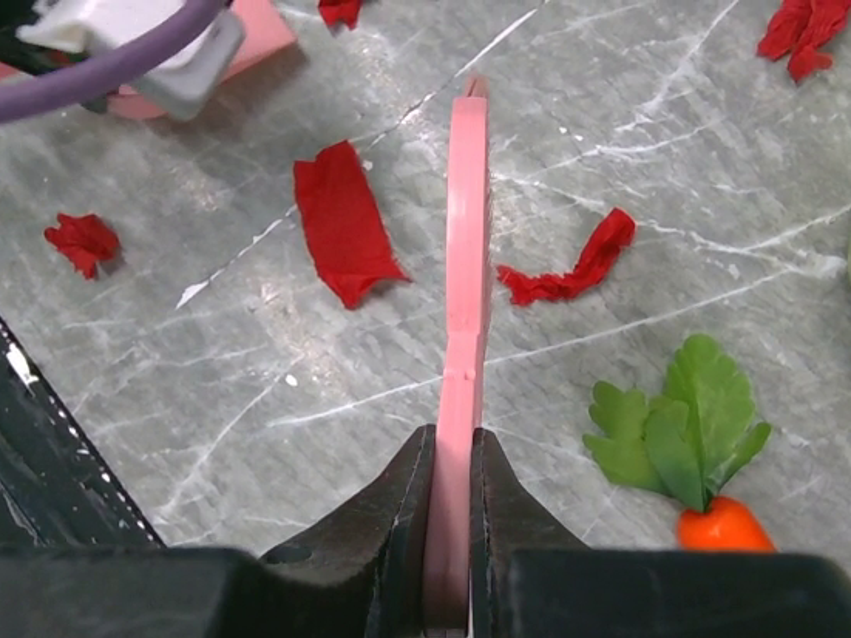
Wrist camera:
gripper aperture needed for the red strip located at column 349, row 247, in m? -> Approximately 0.048 metres.
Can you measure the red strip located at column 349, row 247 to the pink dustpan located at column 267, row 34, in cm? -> 14.1 centimetres
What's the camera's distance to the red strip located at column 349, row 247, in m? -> Approximately 0.374 metres.
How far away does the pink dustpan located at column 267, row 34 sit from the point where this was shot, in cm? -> Roughly 37.2 centimetres.
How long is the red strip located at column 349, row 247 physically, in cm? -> Estimated 8.7 centimetres.
